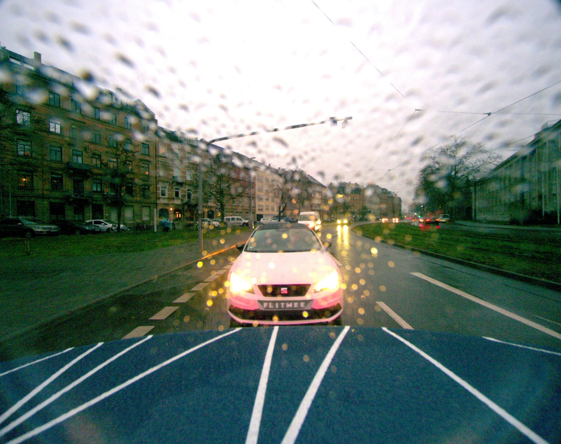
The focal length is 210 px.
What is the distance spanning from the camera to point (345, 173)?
2155cm

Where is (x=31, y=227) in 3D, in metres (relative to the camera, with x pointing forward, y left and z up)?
(15.59, 18.83, -0.43)

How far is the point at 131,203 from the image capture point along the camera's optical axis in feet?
107

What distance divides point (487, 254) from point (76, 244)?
21.0 metres

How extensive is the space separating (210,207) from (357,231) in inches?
1308

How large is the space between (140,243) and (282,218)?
117 feet

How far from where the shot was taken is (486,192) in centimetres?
5889

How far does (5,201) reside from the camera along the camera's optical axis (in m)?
22.4

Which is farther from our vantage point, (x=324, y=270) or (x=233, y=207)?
(x=233, y=207)

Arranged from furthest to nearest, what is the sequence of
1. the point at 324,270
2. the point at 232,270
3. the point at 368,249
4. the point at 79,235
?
the point at 79,235, the point at 368,249, the point at 232,270, the point at 324,270

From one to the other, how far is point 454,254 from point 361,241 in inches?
225

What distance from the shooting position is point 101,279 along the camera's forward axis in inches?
229

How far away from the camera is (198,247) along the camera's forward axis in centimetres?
1190

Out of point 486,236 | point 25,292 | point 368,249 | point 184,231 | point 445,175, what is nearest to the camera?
point 25,292

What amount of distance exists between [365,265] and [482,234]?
1525 centimetres

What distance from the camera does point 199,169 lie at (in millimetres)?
9947

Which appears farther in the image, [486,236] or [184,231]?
[184,231]

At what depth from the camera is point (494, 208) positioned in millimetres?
53280

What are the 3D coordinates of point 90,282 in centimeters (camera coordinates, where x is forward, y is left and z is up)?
(557, 510, -161)

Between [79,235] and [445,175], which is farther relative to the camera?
[445,175]

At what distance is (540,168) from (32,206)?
231 ft

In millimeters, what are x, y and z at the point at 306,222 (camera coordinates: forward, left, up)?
(23923, -2982, 15)

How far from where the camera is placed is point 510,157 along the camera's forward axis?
40.7 meters
